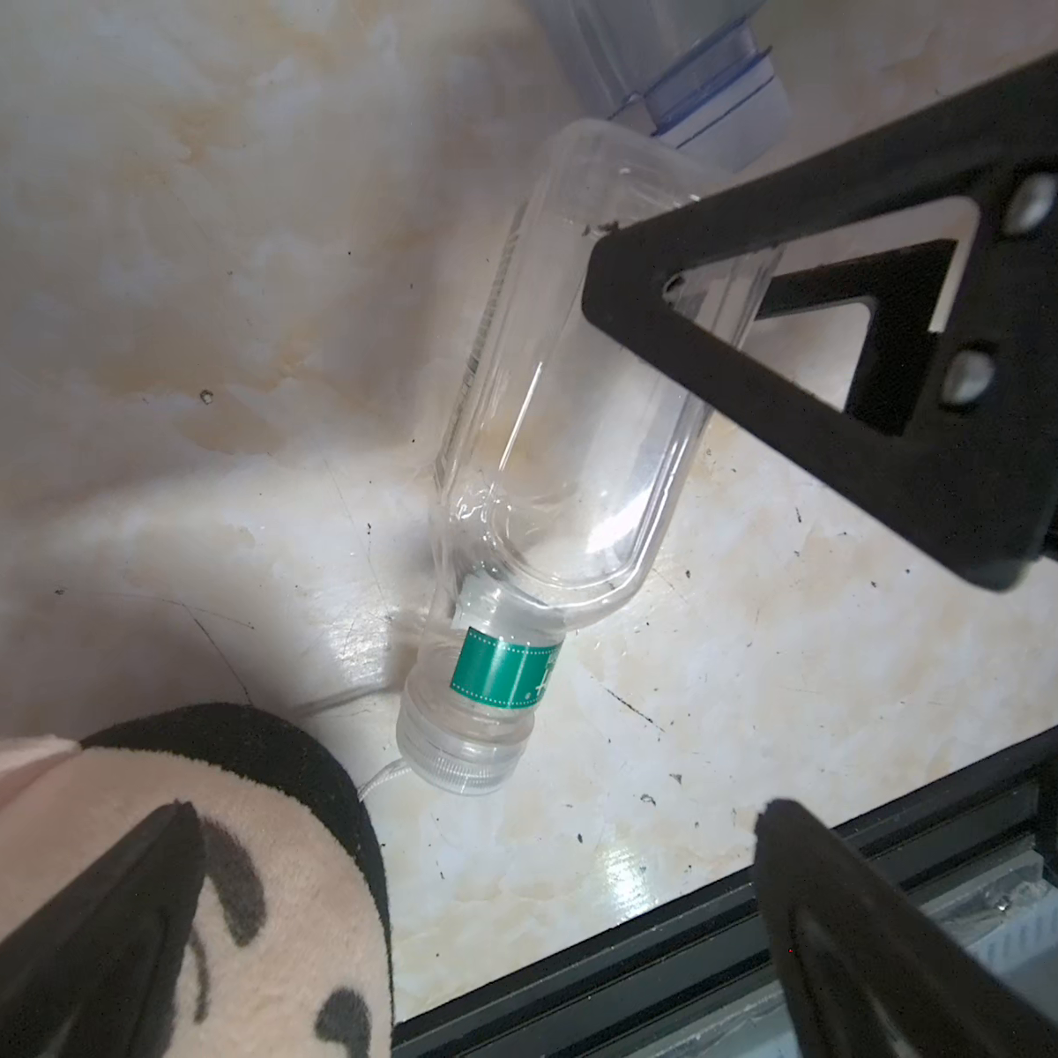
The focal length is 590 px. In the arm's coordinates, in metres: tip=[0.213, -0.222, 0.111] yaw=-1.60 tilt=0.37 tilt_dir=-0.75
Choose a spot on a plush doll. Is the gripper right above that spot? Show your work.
Plush doll: at (283, 979)
Spot straight below the gripper: (387, 609)
Offset right in the image ≈ -0.032 m
Offset up in the image ≈ -0.045 m
Image right, in the arm's axes = (cos(yaw), sin(yaw)) = (cos(-1.60), sin(-1.60)) = (-0.029, -1.000)
Image up, in the arm's axes = (-sin(yaw), cos(yaw)) = (1.000, -0.029)
Move = offset right × image right + offset up × image up = -0.032 × (-0.029, -1.000) + (-0.045) × (1.000, -0.029) = (-0.044, 0.033) m
New position = tip + move = (0.213, -0.222) + (-0.044, 0.033) = (0.169, -0.189) m
Distance to move = √((-0.044)² + 0.033²) = 0.055 m
Lined up (within 0.02 m)? 0.055 ≥ 0.02, so no
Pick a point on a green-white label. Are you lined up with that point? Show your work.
Green-white label: at (501, 674)
Spot straight below the gripper: (387, 609)
Offset right in the image ≈ 0.023 m
Offset up in the image ≈ 0.000 m
Image right, in the arm's axes = (cos(yaw), sin(yaw)) = (cos(-1.60), sin(-1.60)) = (-0.029, -1.000)
Image up, in the arm's axes = (-sin(yaw), cos(yaw)) = (1.000, -0.029)
Move = offset right × image right + offset up × image up = 0.023 × (-0.029, -1.000) + 0.000 × (1.000, -0.029) = (-0.001, -0.023) m
New position = tip + move = (0.213, -0.222) + (-0.001, -0.023) = (0.212, -0.245) m
Distance to move = √((-0.001)² + (-0.023)²) = 0.023 m
Lined up (within 0.02 m)? 0.023 ≥ 0.02, so no
